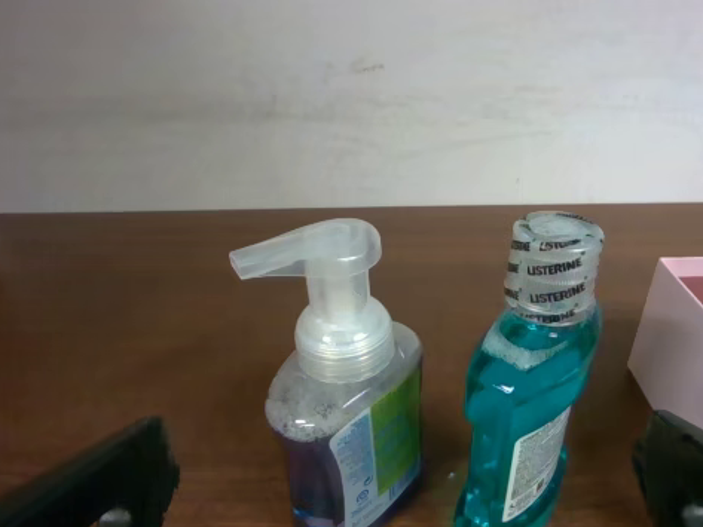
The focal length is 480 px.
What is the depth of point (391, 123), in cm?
57.0
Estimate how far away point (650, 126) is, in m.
0.574
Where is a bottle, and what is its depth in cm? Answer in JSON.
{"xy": [344, 394], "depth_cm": 19.5}
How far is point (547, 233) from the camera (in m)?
0.167
